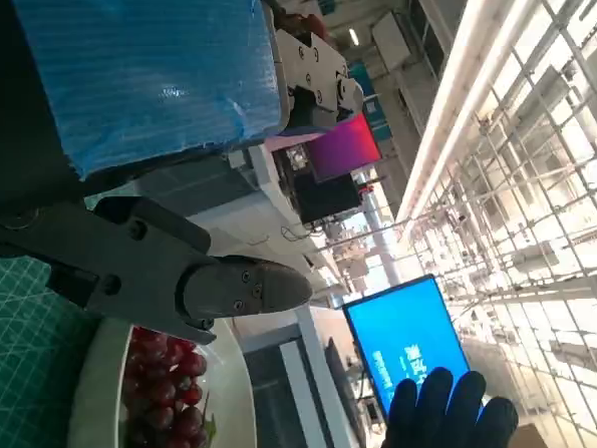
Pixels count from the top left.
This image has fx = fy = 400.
When the point at 87,440 and the point at 572,144 are compared by distance to the camera, the closer is the point at 87,440.
Given the point at 496,346 and the point at 331,413, the farther one from the lens is the point at 496,346.
The point at 87,440 lies at a distance from the point at 572,144 of about 4.2 m.
The scene depth at the point at 290,358 is 1.3 m.
The camera is separated from the point at 458,245 by 5.4 m.
